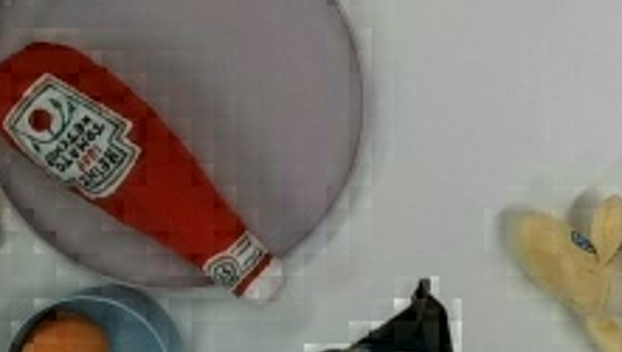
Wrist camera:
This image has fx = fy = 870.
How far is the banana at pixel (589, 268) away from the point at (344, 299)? Around 16.6 cm
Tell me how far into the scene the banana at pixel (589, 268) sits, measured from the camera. Around 56.4 cm
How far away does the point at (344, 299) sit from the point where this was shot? Around 59.3 cm
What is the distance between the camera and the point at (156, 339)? Around 58.7 cm
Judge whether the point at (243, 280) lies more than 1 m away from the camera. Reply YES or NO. NO
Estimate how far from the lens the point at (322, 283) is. Around 59.5 cm
